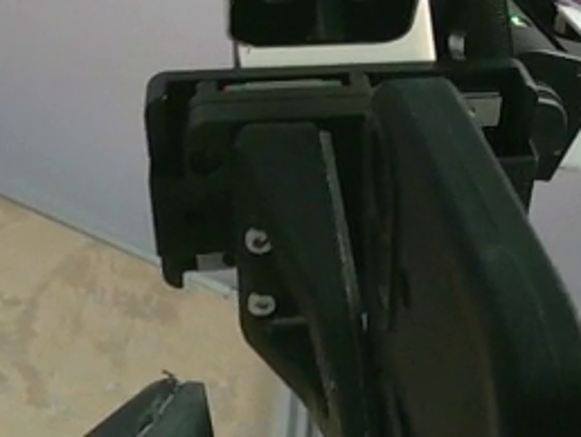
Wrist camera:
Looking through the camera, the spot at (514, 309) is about 3.9 in away.
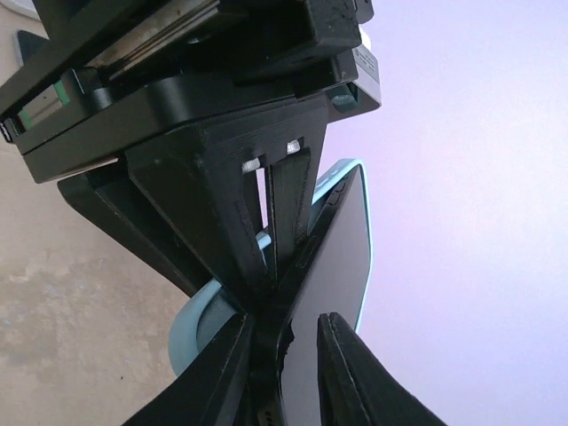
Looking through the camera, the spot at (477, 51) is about 18.4 in away.
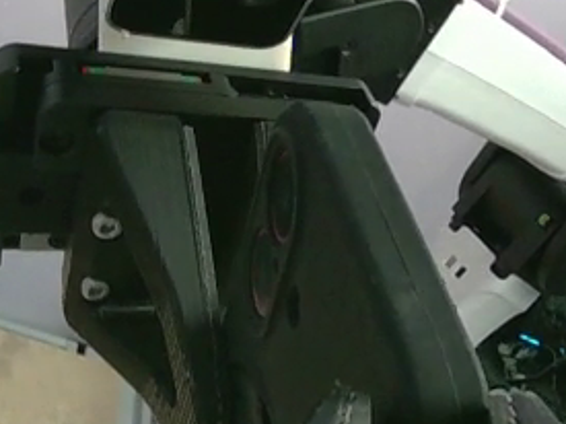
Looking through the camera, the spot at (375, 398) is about 4.1 in away.
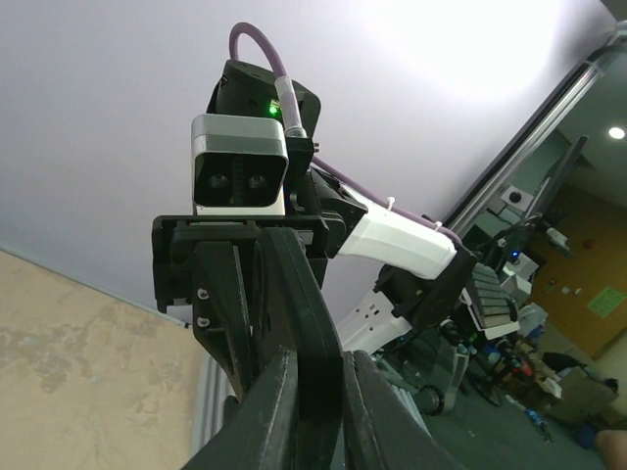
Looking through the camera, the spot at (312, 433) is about 3.6 in away.
